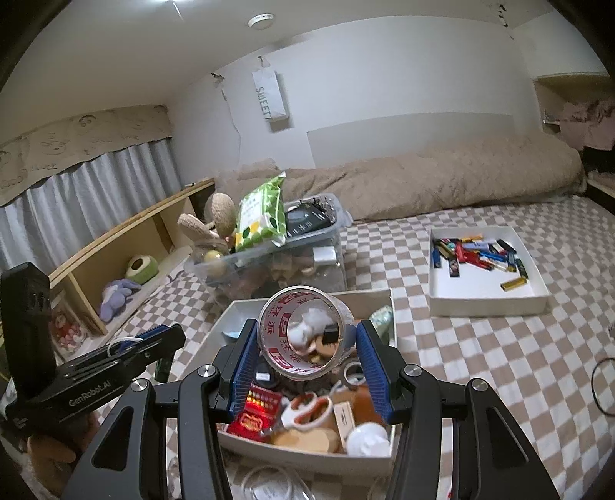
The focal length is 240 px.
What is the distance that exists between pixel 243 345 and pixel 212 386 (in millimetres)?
25

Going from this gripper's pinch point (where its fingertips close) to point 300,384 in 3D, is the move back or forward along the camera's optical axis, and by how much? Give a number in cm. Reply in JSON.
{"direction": "forward", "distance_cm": 14.1}

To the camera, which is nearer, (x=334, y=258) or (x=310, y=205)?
(x=334, y=258)

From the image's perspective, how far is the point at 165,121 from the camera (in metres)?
1.108

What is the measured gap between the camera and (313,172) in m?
1.051

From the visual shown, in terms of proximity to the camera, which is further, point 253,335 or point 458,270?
point 458,270

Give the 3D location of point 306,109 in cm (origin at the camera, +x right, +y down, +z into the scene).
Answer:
(-1.5, -77.3, 100.1)

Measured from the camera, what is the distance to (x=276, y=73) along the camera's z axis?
2.998ft

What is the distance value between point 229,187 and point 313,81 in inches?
27.02

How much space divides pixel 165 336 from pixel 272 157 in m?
1.205

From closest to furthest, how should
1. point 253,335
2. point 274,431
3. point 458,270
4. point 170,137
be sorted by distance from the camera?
point 253,335, point 274,431, point 458,270, point 170,137

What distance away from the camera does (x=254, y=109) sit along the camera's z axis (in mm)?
1040

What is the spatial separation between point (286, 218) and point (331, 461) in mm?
459

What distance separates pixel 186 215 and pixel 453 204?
0.876 metres

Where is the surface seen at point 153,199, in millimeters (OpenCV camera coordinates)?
(-888, -371, 1099)

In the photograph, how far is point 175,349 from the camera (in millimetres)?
156

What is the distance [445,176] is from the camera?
0.736 metres

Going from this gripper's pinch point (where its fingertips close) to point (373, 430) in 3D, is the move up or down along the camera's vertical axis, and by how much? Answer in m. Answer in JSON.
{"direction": "down", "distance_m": 0.145}

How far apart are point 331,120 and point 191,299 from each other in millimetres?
1007

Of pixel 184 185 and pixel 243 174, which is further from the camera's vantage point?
pixel 184 185

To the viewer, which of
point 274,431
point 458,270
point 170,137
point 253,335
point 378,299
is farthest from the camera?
point 170,137

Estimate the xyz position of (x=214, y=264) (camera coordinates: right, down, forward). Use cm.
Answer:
(-20.0, 0.1, 47.0)

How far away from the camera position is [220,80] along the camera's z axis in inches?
37.83

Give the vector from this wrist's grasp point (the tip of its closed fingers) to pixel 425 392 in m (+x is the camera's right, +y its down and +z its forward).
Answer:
(0.036, 0.005, -0.068)

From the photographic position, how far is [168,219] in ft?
3.599

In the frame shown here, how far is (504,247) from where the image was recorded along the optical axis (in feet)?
1.601

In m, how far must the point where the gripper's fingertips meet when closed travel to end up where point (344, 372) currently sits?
0.181
